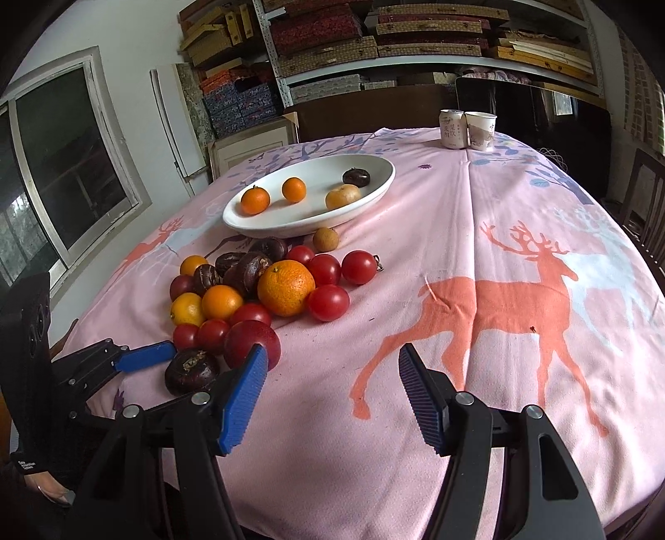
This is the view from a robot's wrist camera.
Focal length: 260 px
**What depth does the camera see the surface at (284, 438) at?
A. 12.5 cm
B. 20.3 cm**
A

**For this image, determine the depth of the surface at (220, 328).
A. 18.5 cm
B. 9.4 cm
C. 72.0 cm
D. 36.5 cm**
A

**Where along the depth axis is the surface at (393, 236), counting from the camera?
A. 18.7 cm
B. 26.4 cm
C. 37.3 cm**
B

